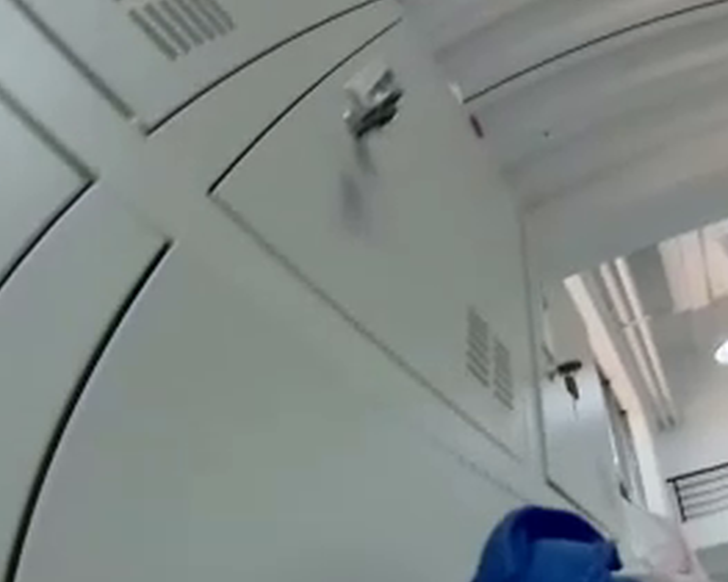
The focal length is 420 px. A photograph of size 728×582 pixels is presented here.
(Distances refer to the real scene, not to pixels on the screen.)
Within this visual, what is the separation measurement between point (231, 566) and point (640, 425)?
6.14 metres

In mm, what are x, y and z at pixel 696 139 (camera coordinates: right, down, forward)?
(1169, -686, 1311)

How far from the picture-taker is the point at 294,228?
20.5 cm

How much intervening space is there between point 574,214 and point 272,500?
1660 millimetres

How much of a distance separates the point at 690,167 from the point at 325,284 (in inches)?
64.41

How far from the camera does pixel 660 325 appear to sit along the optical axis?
14.371 feet

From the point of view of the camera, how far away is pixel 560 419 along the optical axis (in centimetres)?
37.2

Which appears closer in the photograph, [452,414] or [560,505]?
[452,414]

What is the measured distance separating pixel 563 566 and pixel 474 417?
167 millimetres

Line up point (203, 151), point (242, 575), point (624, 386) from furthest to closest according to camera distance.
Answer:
point (624, 386) > point (203, 151) > point (242, 575)

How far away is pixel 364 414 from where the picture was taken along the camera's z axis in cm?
18.2

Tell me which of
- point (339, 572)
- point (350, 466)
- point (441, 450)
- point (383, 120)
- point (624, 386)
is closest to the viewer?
point (339, 572)

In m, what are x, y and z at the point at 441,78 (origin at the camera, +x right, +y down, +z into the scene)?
(0.076, -0.258, 0.516)

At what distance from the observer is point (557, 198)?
1.64 m

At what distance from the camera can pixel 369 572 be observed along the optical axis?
13.8 cm

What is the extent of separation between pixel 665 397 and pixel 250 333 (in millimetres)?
6317

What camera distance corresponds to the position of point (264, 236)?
0.19 m

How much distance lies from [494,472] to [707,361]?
6462mm

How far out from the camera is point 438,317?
273mm

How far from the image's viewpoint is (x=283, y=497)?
0.13 meters

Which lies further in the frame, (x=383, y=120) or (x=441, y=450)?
(x=383, y=120)

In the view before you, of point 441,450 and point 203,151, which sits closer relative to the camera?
point 203,151

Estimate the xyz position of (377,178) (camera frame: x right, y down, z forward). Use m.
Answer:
(0.007, -0.072, 0.287)
